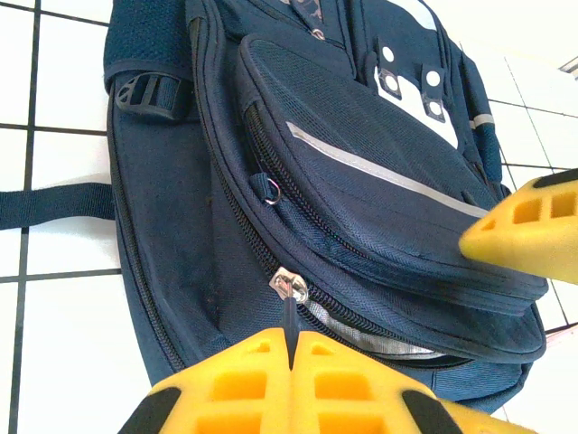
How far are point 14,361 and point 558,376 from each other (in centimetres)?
46.0

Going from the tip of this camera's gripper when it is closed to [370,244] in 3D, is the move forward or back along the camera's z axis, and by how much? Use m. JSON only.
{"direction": "forward", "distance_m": 0.033}

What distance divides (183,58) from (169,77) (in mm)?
16

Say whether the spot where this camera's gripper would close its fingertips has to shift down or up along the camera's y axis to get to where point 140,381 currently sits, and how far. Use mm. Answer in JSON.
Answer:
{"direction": "down", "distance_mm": 62}

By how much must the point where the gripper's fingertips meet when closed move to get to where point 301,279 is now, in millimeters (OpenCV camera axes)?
(3, -14, 25)

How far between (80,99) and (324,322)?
0.24 meters

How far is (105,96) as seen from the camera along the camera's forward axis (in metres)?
0.26

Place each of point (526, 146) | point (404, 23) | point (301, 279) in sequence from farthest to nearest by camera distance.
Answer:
point (526, 146)
point (404, 23)
point (301, 279)

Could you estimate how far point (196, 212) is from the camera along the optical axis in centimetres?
20.8

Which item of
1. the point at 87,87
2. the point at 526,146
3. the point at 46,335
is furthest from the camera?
the point at 526,146

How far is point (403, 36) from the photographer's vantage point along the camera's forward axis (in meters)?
0.33

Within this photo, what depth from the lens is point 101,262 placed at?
0.22 m

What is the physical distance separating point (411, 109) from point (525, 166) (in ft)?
0.89

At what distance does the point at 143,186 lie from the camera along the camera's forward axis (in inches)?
7.95

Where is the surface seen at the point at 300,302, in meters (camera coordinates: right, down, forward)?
(0.004, 0.028, 0.119)

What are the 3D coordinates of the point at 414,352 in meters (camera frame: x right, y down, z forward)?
(0.057, 0.060, 0.160)

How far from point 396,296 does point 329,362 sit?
0.07 metres

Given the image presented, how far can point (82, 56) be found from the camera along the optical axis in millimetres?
265

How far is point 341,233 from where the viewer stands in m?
0.12

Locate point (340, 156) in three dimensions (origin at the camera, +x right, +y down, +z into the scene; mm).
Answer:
(23, -27, 157)

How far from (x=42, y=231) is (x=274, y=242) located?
17.2cm

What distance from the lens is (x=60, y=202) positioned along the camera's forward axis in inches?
8.78

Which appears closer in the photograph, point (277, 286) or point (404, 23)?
point (277, 286)

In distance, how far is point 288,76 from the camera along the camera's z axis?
0.17 meters

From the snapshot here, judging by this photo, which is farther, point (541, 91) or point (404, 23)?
point (541, 91)

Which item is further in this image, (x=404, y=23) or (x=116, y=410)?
(x=404, y=23)

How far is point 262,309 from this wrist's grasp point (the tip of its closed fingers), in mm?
52
